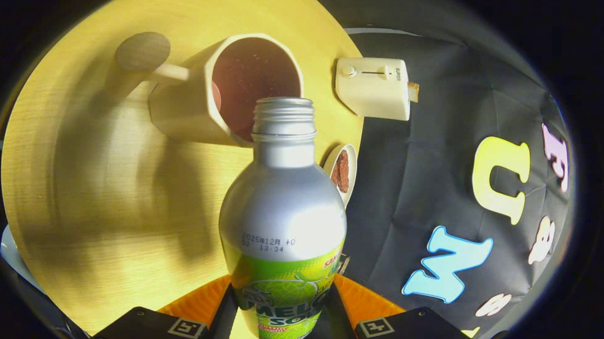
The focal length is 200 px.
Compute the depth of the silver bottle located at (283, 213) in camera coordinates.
76 millimeters
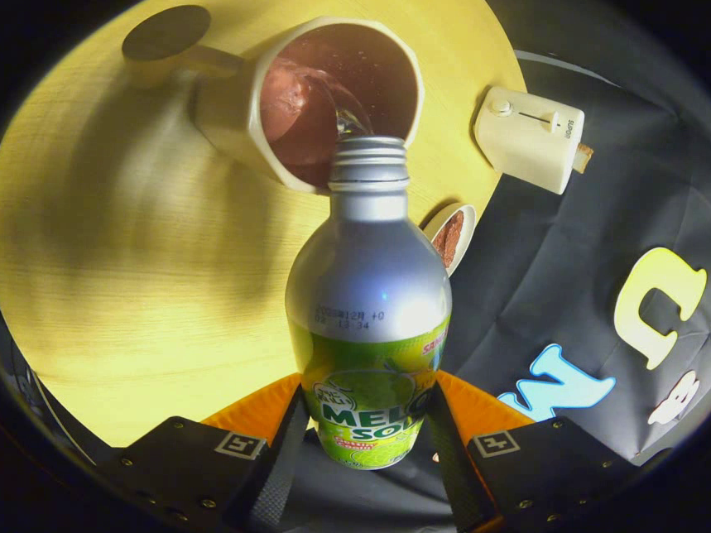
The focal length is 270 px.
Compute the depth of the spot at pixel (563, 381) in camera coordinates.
493 millimeters
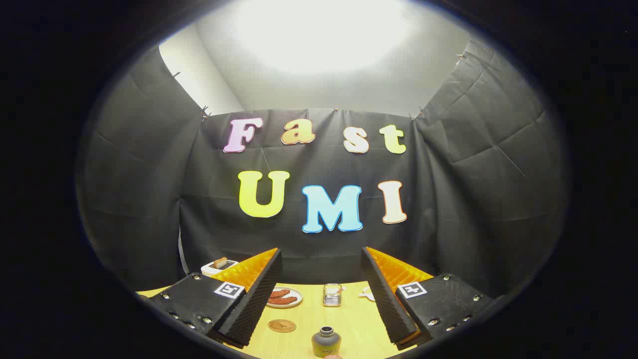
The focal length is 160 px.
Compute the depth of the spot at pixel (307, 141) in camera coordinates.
1048 millimeters
